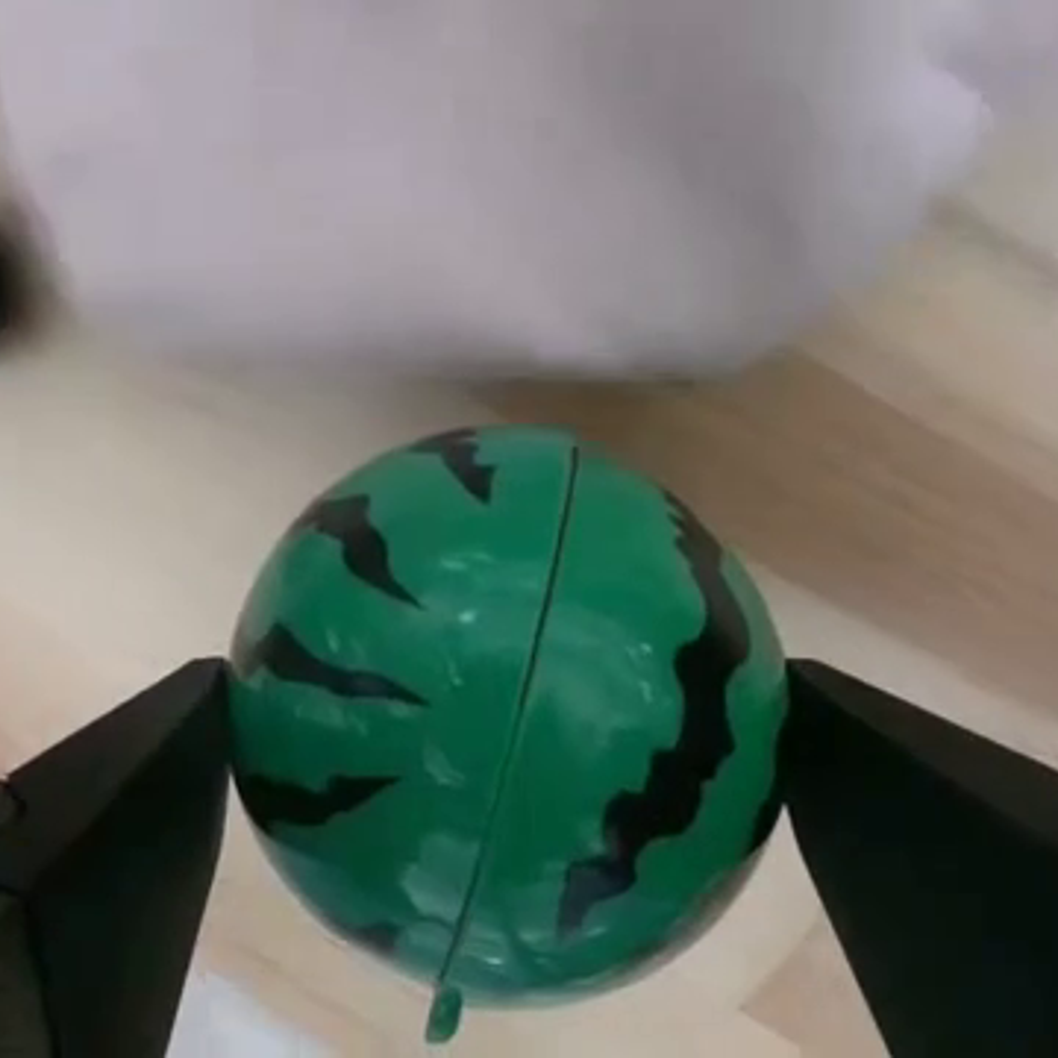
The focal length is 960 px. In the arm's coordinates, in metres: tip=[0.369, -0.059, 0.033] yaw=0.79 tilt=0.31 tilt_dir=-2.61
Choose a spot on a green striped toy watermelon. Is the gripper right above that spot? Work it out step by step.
Green striped toy watermelon: at (509, 706)
Spot straight below the gripper: (524, 700)
Offset right in the picture ~ 0.003 m
Offset up in the picture ~ 0.008 m
Picture right, in the arm's axes = (cos(yaw), sin(yaw)) = (cos(0.79), sin(0.79)) = (0.704, 0.710)
Picture up, in the arm's axes = (-sin(yaw), cos(yaw)) = (-0.710, 0.704)
Move = offset right * picture right + offset up * picture up = 0.003 * (0.704, 0.710) + 0.008 * (-0.710, 0.704) = (-0.004, 0.008) m
New position = tip + move = (0.369, -0.059) + (-0.004, 0.008) = (0.365, -0.051) m
Distance to move = sqrt((-0.004)**2 + 0.008**2) = 0.009 m
Lined up (within 0.02 m)? 0.009 < 0.02, so yes
